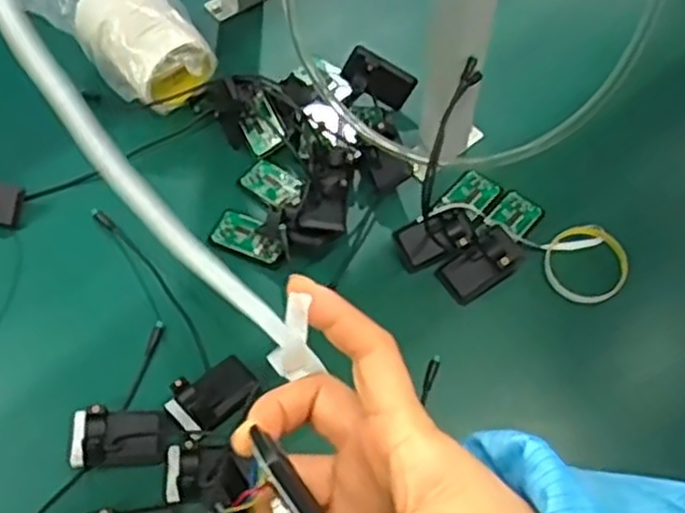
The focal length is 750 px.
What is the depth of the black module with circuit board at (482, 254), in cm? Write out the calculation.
Edge pixels: (535, 204), (452, 296)
Real span ~ 12.6 cm
Apparent span = sqrt((535 - 452)**2 + (296 - 204)**2) = 124 px
Depth = focal length * real span / apparent span = 750 * 12.6 / 124 = 76.2 cm
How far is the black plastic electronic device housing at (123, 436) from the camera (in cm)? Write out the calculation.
Edge pixels: (71, 436), (165, 436)
Real span ~ 8.3 cm
Apparent span = 165 - 71 = 94 px
Depth = focal length * real span / apparent span = 750 * 8.3 / 94 = 66.2 cm
